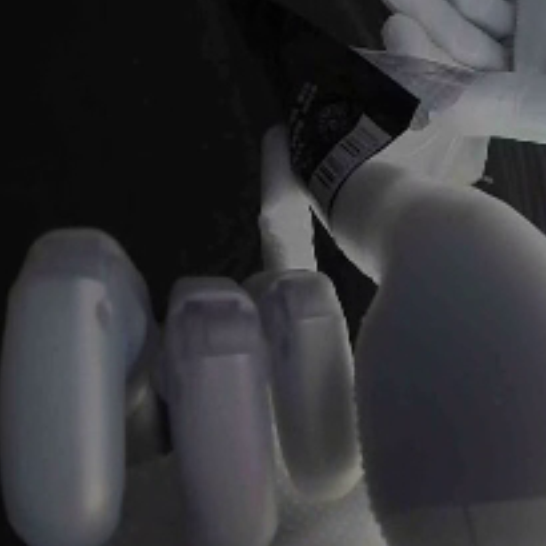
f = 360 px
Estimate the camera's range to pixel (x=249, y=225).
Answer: 22.7 in
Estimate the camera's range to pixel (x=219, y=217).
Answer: 21.7 in
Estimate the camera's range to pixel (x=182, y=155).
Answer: 20.5 in
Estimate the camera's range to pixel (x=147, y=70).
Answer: 19.1 in
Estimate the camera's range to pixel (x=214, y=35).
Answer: 21.1 in
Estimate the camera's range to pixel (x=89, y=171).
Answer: 17.5 in
